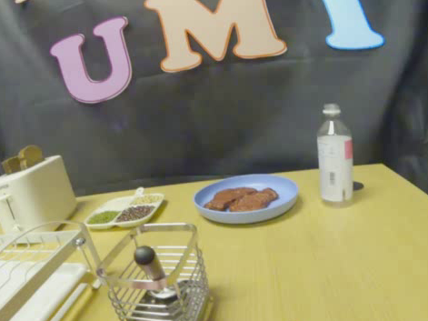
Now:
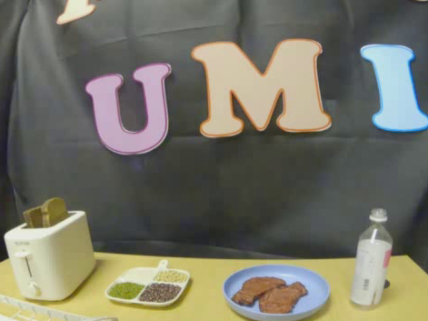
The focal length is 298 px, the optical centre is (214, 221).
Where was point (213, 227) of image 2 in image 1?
[186, 158]
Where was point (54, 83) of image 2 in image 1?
[20, 53]
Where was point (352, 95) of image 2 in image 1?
[303, 22]
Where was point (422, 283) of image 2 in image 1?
[397, 183]
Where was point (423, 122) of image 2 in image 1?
[377, 40]
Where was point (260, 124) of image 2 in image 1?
[217, 54]
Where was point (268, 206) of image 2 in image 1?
[236, 131]
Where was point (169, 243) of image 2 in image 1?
[148, 179]
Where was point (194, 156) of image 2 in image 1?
[159, 94]
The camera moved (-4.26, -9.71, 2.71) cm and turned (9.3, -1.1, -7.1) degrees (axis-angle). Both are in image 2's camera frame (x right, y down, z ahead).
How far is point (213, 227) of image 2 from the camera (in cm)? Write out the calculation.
Match in image 1: (186, 158)
Lens distortion: too large to triangulate
Depth by eye ≈ 84.6 cm
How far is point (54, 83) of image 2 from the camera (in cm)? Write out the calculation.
Match in image 1: (20, 53)
Lens distortion: too large to triangulate
Depth by eye ≈ 83.0 cm
